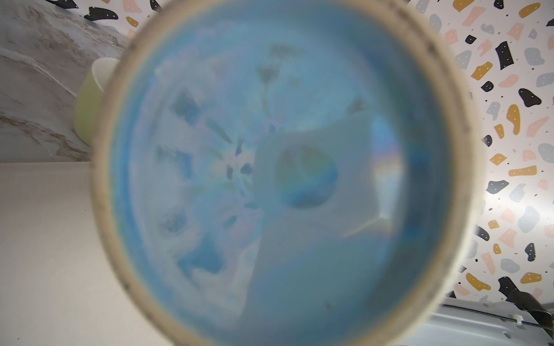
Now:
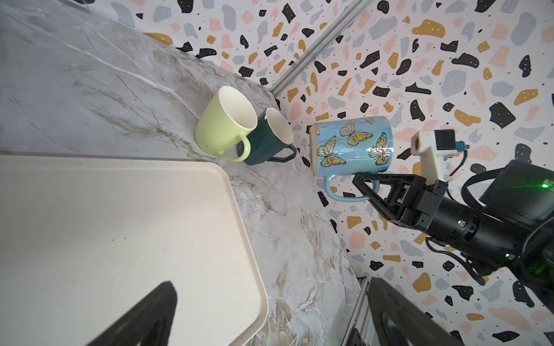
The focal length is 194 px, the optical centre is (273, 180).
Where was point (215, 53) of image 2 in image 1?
[115, 16]
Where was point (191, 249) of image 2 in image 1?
[57, 285]
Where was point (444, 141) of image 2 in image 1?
moved
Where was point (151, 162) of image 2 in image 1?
out of view
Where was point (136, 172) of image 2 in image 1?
out of view
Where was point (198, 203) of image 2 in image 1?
[75, 218]
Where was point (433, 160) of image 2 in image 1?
moved
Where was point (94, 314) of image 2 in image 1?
out of view
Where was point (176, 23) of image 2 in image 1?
out of view
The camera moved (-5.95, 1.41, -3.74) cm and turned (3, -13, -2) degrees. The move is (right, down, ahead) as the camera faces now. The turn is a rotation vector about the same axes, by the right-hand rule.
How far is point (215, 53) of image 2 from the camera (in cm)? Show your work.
In image 1: (115, 16)
Lens distortion: small, but non-square pixels can throw off triangulation
Estimated depth ≈ 52.0 cm
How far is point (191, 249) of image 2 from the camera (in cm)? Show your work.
In image 1: (57, 285)
Lens distortion: small, but non-square pixels can throw off triangulation
Estimated depth ≈ 27.8 cm
